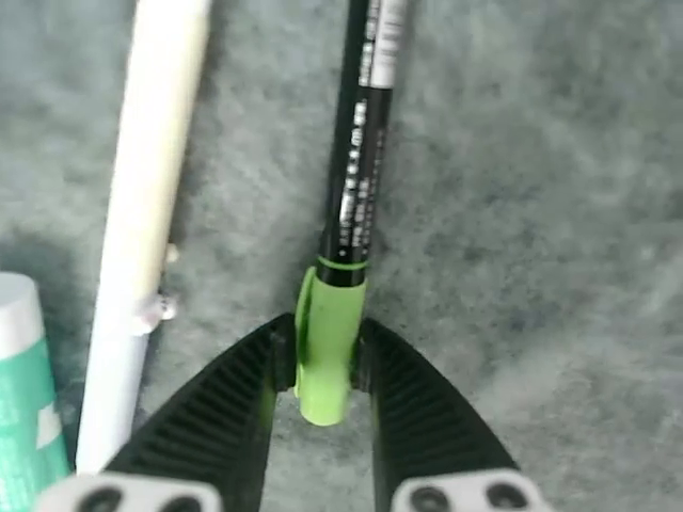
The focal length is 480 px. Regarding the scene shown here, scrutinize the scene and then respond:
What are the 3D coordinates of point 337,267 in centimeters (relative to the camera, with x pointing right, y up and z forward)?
(-0.3, -0.3, 11.3)

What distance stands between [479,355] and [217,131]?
0.275ft

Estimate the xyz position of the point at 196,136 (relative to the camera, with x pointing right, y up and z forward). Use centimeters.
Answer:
(-3.4, 2.7, 10.6)

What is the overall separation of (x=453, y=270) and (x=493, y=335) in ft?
0.07

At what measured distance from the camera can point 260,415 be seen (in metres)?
0.10

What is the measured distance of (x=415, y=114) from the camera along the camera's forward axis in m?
0.10

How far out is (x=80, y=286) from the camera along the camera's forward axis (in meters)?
0.12

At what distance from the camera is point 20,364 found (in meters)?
0.11

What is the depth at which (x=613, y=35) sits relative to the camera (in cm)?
9.3

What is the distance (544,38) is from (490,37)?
1.1cm

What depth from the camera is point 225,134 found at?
0.338ft

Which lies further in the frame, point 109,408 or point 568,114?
point 109,408

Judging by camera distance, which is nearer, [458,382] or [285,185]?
[285,185]

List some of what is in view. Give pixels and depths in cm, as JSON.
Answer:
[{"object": "white pen", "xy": [151, 204], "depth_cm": 10.1}, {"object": "green-and-white glue stick", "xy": [21, 405], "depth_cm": 11.4}, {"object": "black pen", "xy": [358, 160], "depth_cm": 10.3}]

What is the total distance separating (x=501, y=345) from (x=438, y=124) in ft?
0.19

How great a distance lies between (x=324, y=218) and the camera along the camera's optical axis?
115 millimetres

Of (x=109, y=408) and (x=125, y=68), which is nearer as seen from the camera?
(x=125, y=68)

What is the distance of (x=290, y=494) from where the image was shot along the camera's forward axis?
0.15 meters
